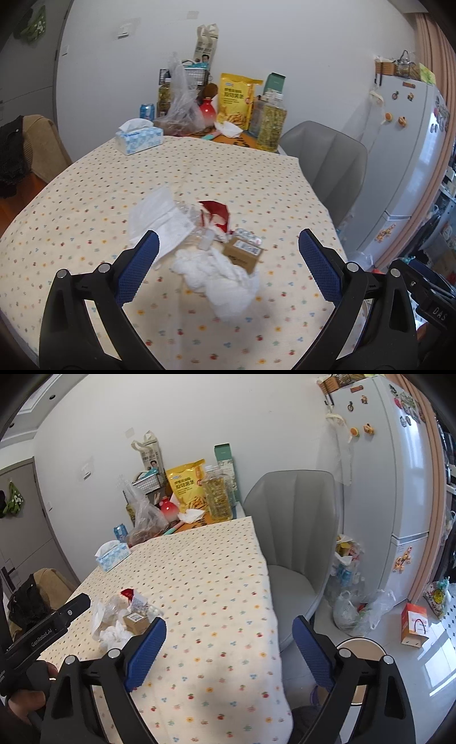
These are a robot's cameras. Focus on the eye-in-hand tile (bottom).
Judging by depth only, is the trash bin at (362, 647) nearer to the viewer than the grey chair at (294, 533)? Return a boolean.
true
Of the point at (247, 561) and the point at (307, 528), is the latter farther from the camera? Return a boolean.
true
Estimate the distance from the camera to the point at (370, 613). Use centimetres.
From where the picture was taken, the point at (370, 613) is about 65.8 cm away.
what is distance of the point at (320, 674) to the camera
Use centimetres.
The distance between the lens and the point at (320, 674) is 6.6 cm.
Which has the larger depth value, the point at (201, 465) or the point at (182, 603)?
Out of the point at (201, 465) and the point at (182, 603), the one further from the camera is the point at (201, 465).
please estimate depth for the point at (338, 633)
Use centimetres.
The point at (338, 633) lies at roughly 85.7 cm from the camera.
